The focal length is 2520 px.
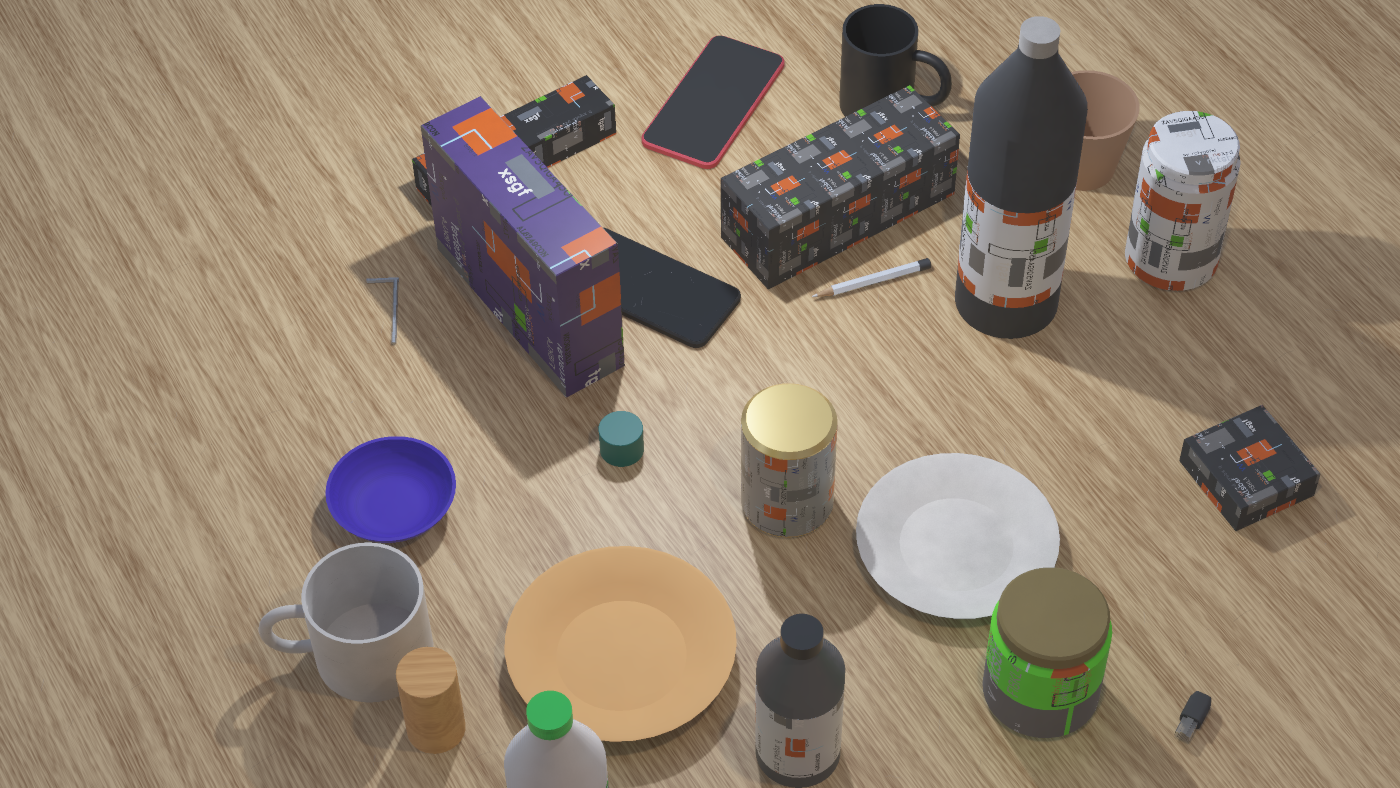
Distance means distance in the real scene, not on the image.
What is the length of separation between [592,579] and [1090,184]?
59.8cm

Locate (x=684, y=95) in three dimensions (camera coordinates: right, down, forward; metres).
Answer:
(-0.014, -0.272, 2.290)

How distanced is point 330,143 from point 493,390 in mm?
330

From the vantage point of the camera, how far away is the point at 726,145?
2250 millimetres

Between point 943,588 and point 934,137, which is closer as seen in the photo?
point 943,588

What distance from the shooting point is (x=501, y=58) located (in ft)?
7.660

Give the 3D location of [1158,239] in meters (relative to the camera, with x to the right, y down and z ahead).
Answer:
(0.382, -0.129, 2.098)

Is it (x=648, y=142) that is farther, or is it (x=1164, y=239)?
(x=648, y=142)

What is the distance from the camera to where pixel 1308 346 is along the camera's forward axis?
210.6 centimetres

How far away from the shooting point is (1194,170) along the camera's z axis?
203.4 cm

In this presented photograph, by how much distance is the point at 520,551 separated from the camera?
1986mm

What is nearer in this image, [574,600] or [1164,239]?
[574,600]

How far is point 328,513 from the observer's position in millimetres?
2011

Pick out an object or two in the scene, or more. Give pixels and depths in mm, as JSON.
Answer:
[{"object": "box", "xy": [1249, 467], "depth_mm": 1990}, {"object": "plate", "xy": [623, 640], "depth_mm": 1927}]

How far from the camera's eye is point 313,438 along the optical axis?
2.059 metres

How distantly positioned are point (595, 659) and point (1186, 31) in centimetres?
87.2

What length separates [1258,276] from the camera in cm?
215.5

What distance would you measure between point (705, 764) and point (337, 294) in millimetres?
560
